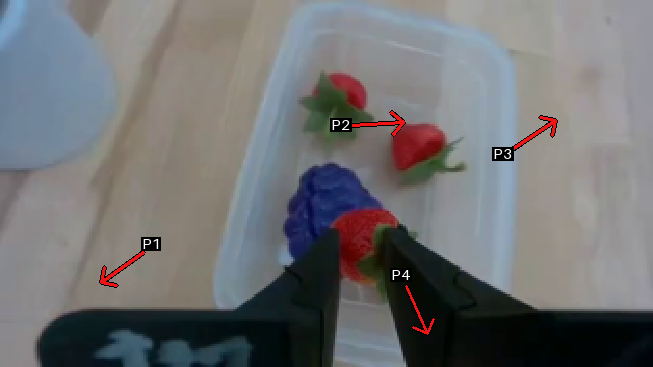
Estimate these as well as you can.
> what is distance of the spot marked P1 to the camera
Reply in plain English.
It's 6.9 inches away.
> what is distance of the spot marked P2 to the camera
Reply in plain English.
I'd estimate 8.6 inches.
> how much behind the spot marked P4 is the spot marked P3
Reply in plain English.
It's 6.4 inches deeper.
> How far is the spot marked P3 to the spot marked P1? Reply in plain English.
About 12.0 inches apart.
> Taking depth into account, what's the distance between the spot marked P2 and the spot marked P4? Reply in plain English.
About 6.6 inches.
